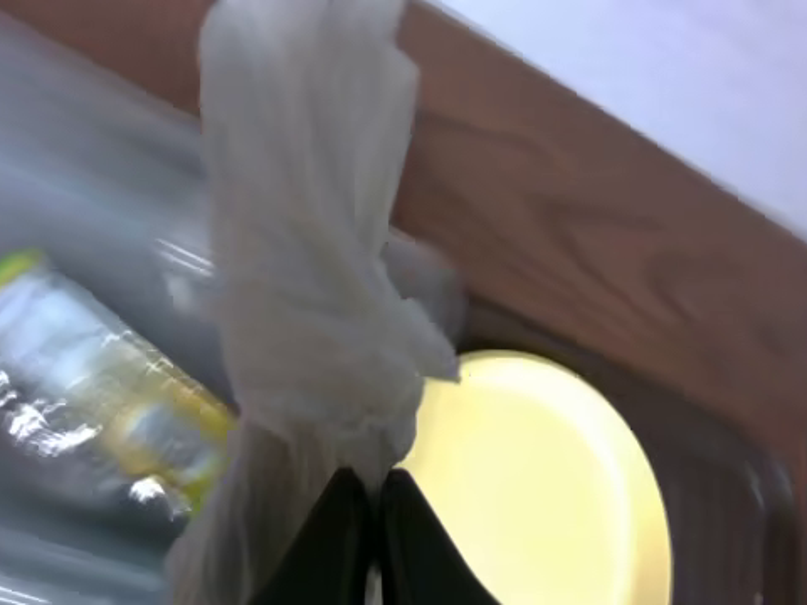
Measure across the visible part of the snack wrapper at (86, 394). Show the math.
True span ~ 6.3 cm
Edges: (28, 465), (137, 333)
Apparent span = sqrt((137 - 28)**2 + (465 - 333)**2) = 171 px
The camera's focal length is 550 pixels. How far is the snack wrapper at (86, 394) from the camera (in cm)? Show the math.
Depth = focal length * true span / apparent span = 550 * 6.3 / 171 = 20.3 cm
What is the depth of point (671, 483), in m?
0.33
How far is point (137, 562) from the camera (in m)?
0.21
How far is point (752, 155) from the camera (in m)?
0.38
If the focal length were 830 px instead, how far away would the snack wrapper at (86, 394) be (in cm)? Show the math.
Depth = focal length * true span / apparent span = 830 * 6.3 / 171 = 30.6 cm
